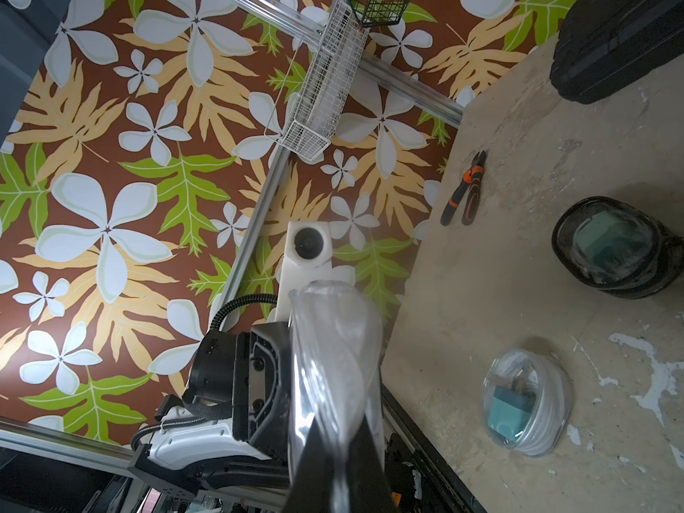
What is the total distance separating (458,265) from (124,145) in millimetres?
764

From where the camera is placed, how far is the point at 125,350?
63.1cm

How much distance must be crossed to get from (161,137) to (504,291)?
76.0cm

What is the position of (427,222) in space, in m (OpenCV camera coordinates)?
(0.239, -0.090, 0.813)

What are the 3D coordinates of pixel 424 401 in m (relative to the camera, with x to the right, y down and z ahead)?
(0.148, 0.242, 0.522)

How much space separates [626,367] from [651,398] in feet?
0.090

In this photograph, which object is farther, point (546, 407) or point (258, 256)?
point (258, 256)

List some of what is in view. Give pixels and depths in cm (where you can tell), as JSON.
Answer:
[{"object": "white cable", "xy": [525, 403]}, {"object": "teal plug", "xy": [612, 247], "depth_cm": 28.4}]

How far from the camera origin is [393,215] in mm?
790

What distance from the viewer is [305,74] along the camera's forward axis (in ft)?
2.396

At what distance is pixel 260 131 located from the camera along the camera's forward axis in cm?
70.6

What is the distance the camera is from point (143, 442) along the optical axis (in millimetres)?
352

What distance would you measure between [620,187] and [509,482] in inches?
13.16

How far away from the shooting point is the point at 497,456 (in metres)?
0.359

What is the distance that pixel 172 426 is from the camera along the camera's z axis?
0.346m

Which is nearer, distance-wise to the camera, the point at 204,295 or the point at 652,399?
the point at 652,399

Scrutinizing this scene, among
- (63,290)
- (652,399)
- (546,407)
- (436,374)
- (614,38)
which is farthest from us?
(63,290)

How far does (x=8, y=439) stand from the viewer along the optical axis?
0.563 meters
